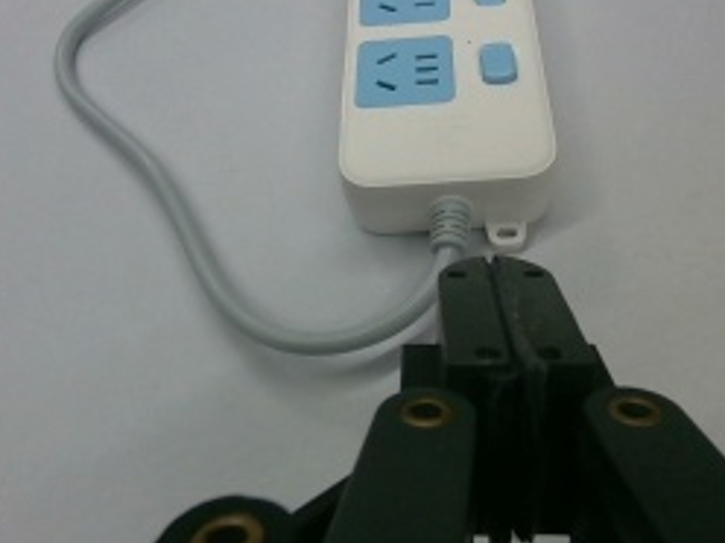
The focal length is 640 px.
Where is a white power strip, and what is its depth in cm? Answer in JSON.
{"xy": [445, 126], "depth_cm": 20.8}
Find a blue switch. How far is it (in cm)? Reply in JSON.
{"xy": [495, 54], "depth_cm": 22.2}
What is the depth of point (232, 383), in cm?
19.8
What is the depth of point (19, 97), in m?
0.273
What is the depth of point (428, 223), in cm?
21.3
